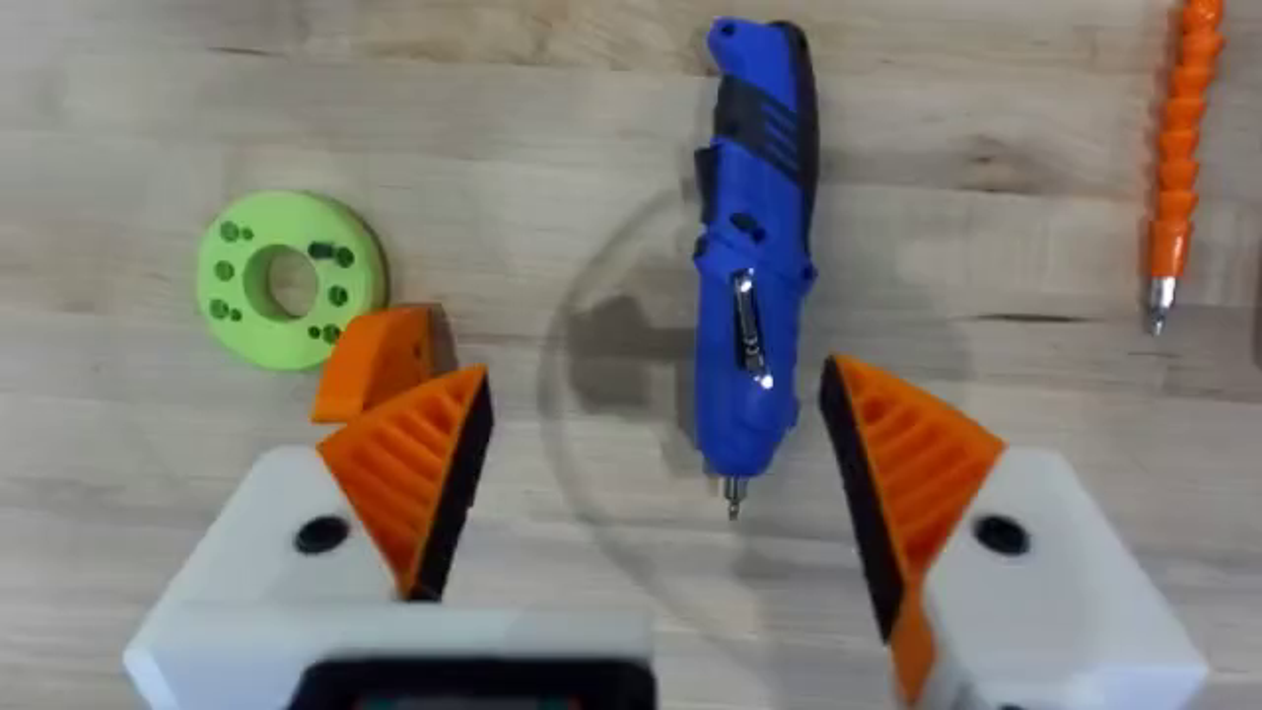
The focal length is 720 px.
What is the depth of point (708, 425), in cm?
32.5
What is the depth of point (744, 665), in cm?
38.1
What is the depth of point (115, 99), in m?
0.36
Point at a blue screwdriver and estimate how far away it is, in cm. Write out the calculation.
Position in the image: (760, 156)
Edge pixels: (699, 269), (813, 269)
Size in the image = 813 - 699 = 114 px
True size ≈ 5.1 cm
Depth = focal length * true size / size in the image = 720 * 5.1 / 114 = 32.2 cm
